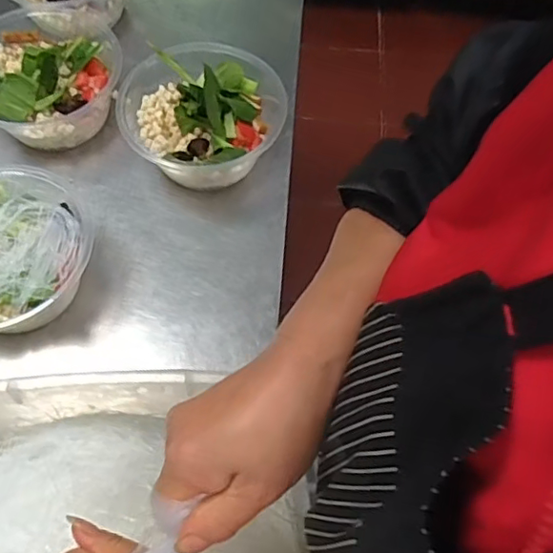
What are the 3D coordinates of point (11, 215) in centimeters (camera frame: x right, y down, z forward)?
(-23.8, -5.5, 52.4)

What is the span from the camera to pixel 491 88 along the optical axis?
0.28 metres

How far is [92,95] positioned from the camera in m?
0.62

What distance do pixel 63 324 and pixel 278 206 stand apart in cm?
24.8

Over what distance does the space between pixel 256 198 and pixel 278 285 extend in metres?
0.11

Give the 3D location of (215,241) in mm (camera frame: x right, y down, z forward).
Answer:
(-63, -36, 604)

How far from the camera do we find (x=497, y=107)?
0.28 metres

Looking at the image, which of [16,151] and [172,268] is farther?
[16,151]

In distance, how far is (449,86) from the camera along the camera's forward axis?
0.988 ft

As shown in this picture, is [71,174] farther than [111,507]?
Yes

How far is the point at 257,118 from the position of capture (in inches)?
24.48

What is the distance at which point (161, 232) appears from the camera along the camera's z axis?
60.5 centimetres

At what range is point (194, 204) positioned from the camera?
62.4 centimetres

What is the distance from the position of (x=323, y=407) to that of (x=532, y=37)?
0.20 meters

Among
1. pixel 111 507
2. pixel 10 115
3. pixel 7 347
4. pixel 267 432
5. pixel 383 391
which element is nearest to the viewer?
pixel 383 391

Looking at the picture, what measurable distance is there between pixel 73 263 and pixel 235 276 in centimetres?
15.3

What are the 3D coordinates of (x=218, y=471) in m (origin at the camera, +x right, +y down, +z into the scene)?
(-0.026, 0.088, 0.264)

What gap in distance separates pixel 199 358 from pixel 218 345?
22mm

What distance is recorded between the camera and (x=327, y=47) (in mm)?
1800

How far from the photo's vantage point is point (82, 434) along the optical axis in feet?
1.39

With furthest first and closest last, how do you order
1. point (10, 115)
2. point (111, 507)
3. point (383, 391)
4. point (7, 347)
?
point (10, 115) > point (7, 347) > point (111, 507) > point (383, 391)

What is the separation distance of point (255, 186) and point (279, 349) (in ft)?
1.21
